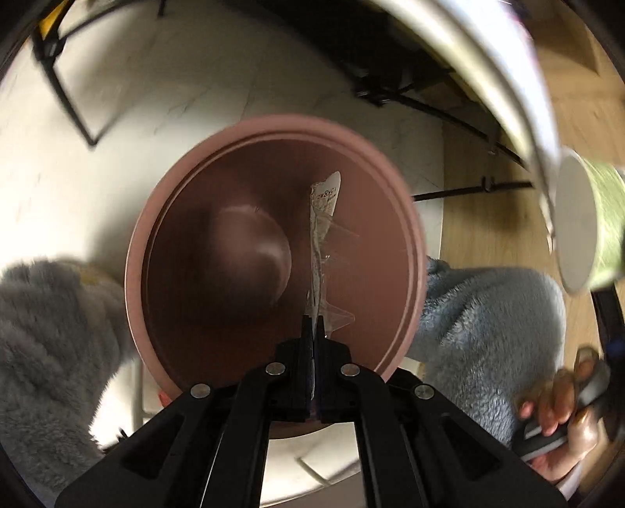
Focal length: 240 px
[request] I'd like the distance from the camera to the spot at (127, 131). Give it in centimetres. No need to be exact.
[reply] I'd estimate 32 centimetres.
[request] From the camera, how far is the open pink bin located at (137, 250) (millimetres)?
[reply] That's 110 millimetres.
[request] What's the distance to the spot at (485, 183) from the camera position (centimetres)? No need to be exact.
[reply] It's about 42 centimetres away.
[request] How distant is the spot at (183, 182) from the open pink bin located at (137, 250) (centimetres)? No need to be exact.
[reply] 5 centimetres or so.
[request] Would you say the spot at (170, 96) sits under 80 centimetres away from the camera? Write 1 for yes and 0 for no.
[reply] 1
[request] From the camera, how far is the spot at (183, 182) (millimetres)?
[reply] Estimated at 124 millimetres.
